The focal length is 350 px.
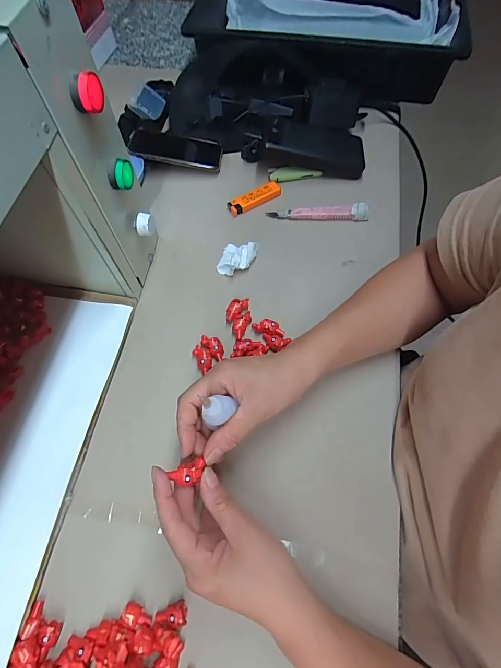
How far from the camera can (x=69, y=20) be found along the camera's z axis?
0.841 feet

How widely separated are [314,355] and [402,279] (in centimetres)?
13.3

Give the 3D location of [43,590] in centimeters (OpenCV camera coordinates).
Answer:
(-18.6, 23.0, 31.8)

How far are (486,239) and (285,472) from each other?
27.8 cm

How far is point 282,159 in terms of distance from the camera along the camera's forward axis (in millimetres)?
511

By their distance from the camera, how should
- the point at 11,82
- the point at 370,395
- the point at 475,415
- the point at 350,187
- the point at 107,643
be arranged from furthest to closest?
the point at 350,187, the point at 370,395, the point at 107,643, the point at 475,415, the point at 11,82

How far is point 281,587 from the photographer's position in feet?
0.852

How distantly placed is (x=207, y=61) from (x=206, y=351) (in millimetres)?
537

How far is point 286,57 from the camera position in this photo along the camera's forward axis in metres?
0.571

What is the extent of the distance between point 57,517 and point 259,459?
200 millimetres

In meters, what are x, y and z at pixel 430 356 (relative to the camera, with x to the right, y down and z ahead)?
(0.152, 0.019, 0.300)

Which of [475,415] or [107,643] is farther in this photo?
[107,643]

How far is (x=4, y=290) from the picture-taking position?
42.0 cm

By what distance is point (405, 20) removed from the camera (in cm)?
88.6

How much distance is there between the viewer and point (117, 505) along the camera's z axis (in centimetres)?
34.7

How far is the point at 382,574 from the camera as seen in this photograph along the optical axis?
32.2 centimetres

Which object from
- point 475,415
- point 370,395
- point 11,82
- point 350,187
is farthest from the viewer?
point 350,187

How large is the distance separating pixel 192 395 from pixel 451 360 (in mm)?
210

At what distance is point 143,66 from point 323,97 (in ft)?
1.405

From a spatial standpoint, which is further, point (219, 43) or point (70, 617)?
point (219, 43)

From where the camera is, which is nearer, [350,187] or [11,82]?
[11,82]

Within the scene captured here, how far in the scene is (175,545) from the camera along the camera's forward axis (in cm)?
26.1

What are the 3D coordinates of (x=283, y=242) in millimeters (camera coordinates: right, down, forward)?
(46, -129, 489)
